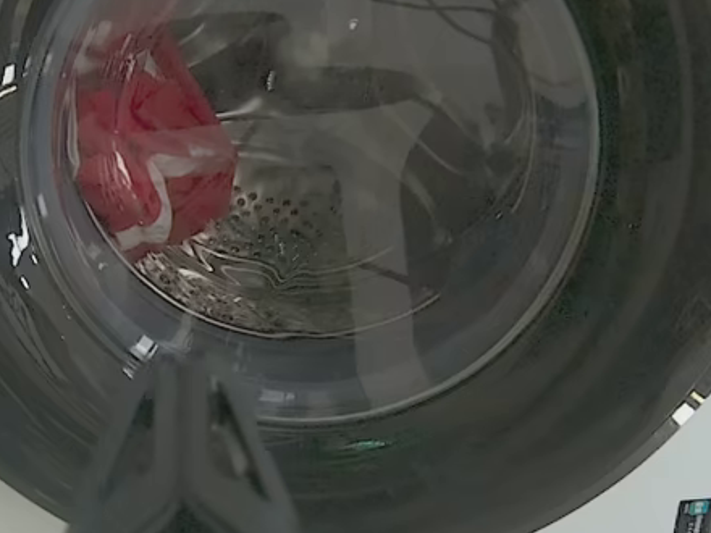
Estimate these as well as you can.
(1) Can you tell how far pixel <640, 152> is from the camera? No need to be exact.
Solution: 374 mm
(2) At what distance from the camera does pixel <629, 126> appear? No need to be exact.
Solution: 371 mm
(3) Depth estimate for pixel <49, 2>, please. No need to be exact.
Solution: 344 mm
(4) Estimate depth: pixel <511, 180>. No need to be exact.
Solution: 415 mm
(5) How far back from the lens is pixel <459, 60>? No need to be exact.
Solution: 403 mm
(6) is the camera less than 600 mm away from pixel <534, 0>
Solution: Yes
